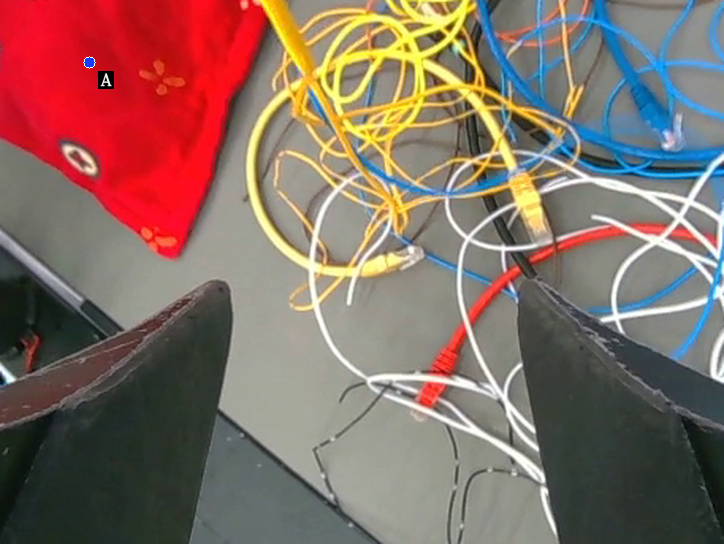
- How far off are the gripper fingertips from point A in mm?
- about 369 mm
